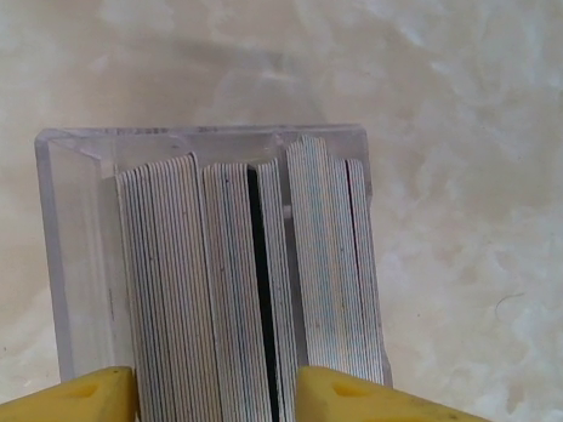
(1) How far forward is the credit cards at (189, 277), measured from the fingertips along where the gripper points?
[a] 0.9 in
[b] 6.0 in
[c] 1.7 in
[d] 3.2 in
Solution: [a] 0.9 in
